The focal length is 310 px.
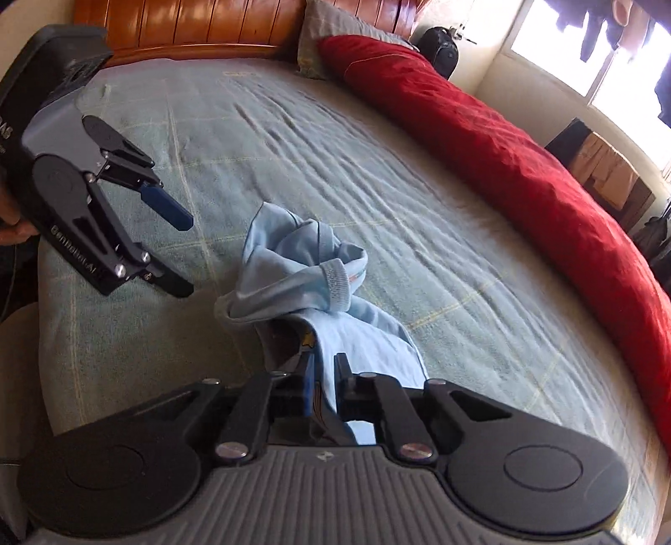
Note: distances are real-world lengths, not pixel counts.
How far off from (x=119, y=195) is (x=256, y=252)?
0.26m

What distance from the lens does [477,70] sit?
1.77 metres

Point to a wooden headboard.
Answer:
(201,25)

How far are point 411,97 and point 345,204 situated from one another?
0.52 m

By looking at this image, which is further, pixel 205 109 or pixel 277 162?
pixel 205 109

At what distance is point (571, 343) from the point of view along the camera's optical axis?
40.4cm

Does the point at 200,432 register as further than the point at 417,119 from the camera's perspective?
No

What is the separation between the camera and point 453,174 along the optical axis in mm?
664

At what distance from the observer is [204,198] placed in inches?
13.84

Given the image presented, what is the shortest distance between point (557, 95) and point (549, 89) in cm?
8.0

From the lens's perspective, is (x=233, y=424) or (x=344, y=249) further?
(x=344, y=249)

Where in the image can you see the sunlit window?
(595, 55)

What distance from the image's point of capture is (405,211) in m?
0.48

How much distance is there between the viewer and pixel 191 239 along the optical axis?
0.31m

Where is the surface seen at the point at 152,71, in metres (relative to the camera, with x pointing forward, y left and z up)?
(0.627, 0.490, 0.616)

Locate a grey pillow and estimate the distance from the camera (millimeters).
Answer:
(335, 29), 894 millimeters

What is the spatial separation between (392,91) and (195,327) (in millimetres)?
818

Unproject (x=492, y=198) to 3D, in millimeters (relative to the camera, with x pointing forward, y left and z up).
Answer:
(614, -377, 202)

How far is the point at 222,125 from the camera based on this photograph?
48.0cm

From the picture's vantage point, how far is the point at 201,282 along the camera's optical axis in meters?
0.28
